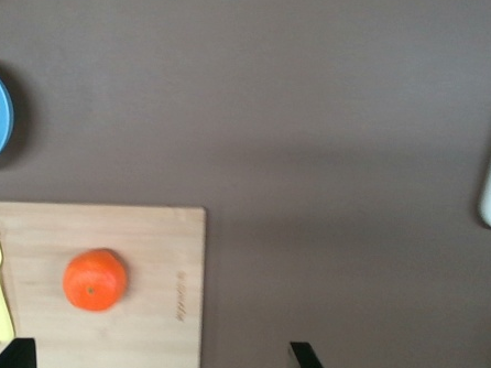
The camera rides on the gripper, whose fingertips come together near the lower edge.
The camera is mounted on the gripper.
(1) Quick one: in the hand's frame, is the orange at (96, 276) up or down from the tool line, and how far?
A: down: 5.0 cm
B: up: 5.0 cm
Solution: A
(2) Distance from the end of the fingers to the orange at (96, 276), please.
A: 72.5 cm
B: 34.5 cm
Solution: B
